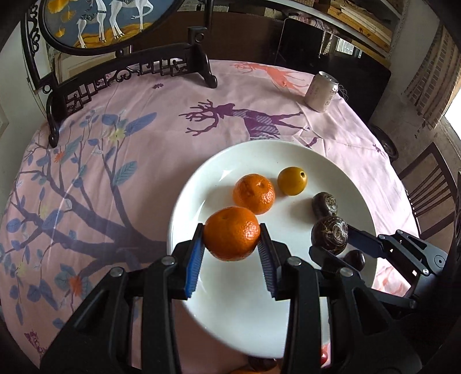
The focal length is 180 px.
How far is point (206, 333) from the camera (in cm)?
12.6
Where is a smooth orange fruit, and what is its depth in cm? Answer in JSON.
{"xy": [231, 231], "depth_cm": 10.0}
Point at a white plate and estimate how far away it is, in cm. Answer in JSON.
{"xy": [231, 303], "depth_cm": 14.2}
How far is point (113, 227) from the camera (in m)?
0.168
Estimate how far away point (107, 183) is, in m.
0.195
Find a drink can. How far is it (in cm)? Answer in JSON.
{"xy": [324, 86], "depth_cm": 30.8}
